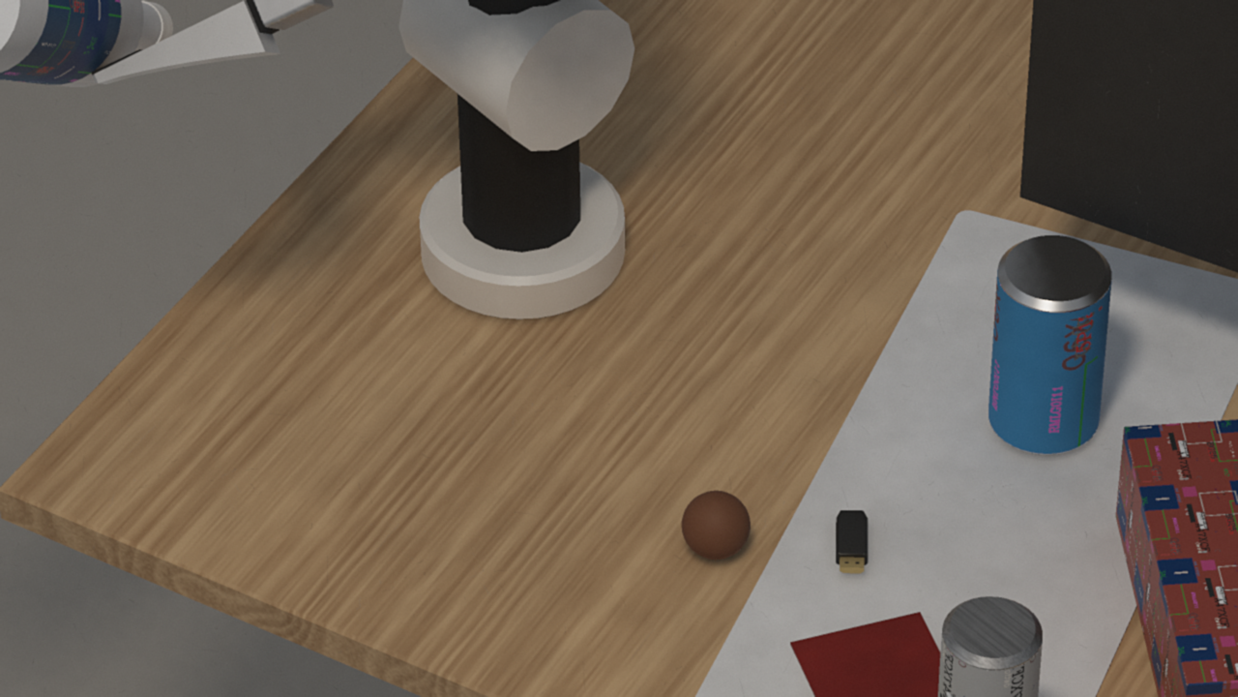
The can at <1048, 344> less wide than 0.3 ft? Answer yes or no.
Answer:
Yes
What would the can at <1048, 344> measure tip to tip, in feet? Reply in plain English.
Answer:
Estimated 0.4 ft.
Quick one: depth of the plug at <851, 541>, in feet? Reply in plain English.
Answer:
The depth is 8.4 ft.
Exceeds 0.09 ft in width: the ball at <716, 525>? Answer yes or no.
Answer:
Yes
